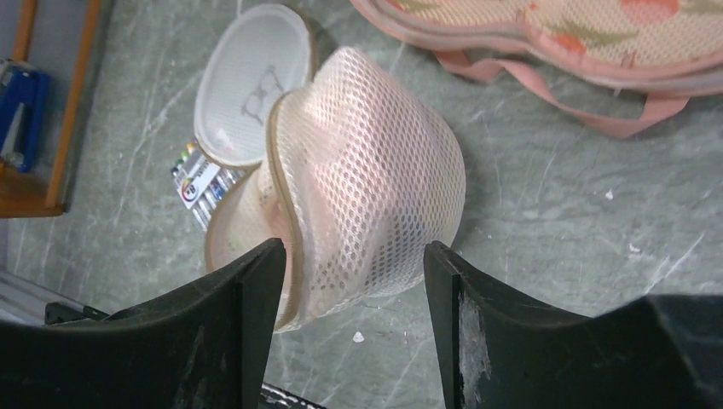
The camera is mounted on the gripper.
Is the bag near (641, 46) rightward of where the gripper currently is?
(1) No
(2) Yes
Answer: (2) Yes
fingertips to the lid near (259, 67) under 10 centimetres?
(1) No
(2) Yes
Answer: (1) No
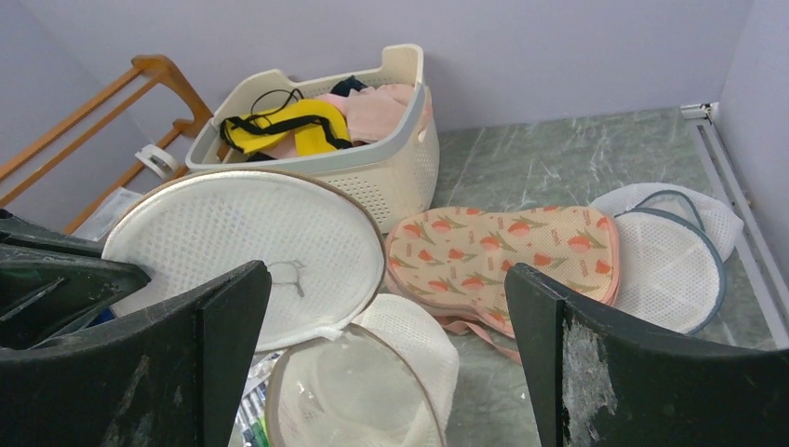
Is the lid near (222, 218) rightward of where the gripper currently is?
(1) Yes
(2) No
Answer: (2) No
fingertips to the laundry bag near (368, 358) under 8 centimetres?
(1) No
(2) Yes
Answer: (1) No
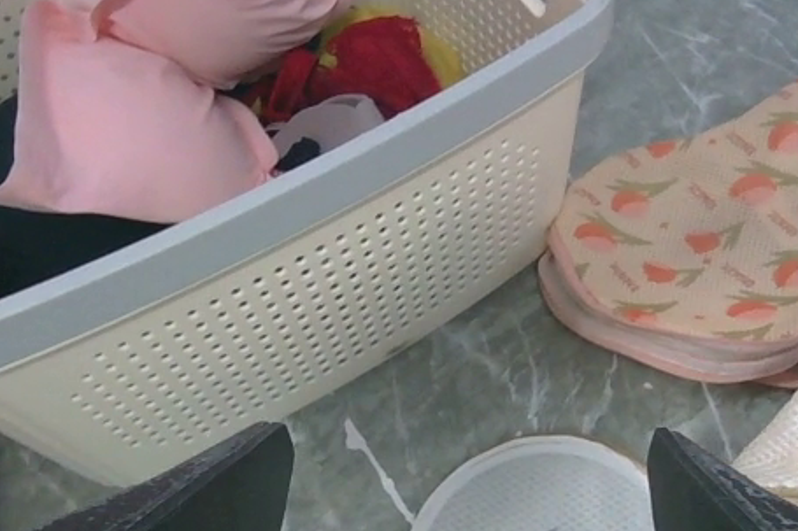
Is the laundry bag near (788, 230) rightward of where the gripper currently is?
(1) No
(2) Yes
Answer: (2) Yes
